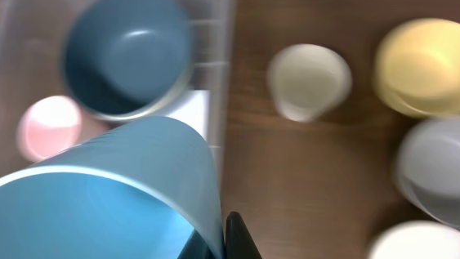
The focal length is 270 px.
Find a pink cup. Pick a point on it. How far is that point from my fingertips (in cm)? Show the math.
Where the fingertips would meet: pixel (217, 234), depth ≈ 9.5 cm
Pink cup: pixel (58, 126), depth ≈ 31.1 cm
Forward = object depth - fingertip depth = 31.1 - 9.5 = 21.6 cm
Right of the fingertips ≈ -18.8 cm
Down from the fingertips ≈ -4.7 cm
Distance = sqrt(forward^2 + right^2 + down^2) = sqrt(21.6^2 + (-18.8)^2 + (-4.7)^2) = 29.0 cm
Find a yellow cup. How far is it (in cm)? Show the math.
Location: (428, 73)
Edge pixels: (428, 19), (428, 115)
Span in pixels = 115 - 19 = 96 px
Physical span ≈ 11.5 cm
Distance = focal length * physical span / span in pixels = 270 * 11.5 / 96 = 32.3 cm
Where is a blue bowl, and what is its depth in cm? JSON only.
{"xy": [127, 64], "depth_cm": 38.0}
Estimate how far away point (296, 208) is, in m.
0.336
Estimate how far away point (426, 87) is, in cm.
33.9
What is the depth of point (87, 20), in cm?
33.8
